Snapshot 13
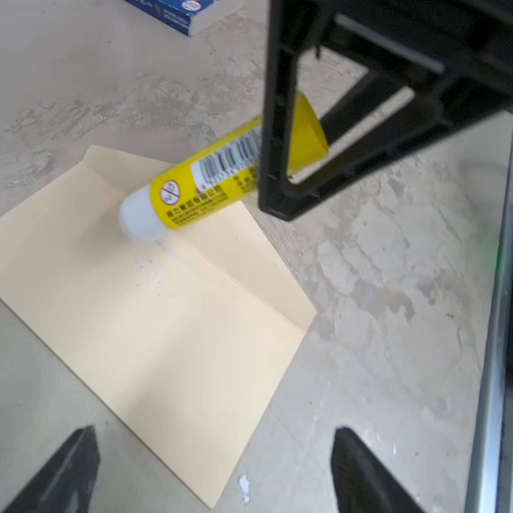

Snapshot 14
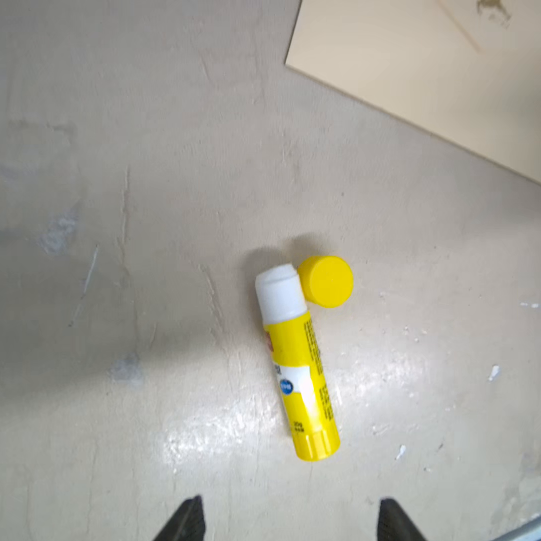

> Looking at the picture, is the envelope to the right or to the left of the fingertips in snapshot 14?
right
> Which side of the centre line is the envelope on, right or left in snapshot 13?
left
